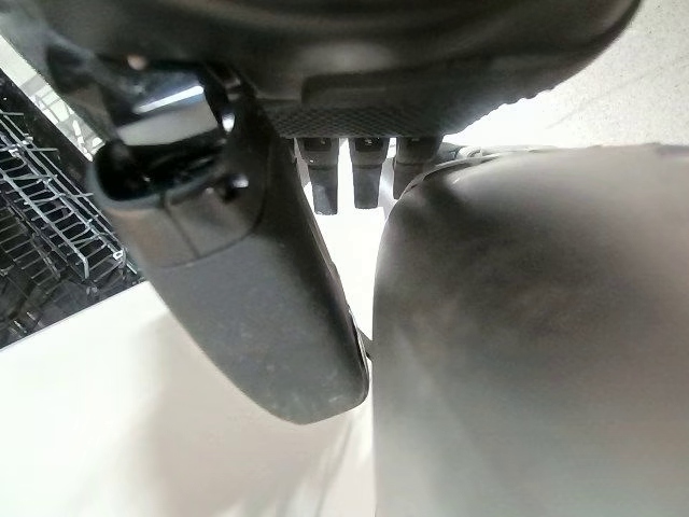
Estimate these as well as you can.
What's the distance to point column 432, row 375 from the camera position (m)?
0.067

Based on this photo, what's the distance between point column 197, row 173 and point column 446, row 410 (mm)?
60

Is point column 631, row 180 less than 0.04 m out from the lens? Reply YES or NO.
NO

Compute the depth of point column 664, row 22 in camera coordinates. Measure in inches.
22.2

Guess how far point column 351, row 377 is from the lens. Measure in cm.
8.1

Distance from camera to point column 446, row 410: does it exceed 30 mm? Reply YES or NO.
YES

